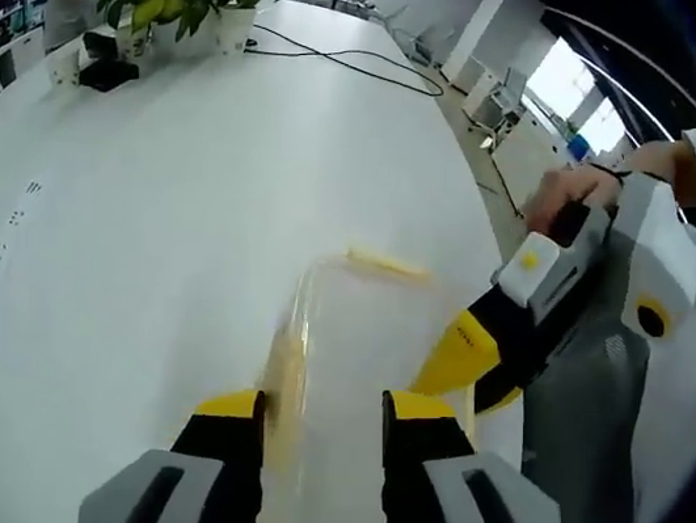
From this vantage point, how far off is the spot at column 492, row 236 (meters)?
~0.368 m.
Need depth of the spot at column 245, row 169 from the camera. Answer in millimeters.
~258 mm.
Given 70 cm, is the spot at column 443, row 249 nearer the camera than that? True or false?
True.
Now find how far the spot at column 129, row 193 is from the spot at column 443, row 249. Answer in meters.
~0.338 m.
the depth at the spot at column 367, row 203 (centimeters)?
~29.6 cm.
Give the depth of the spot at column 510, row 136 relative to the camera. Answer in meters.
~2.280 m.
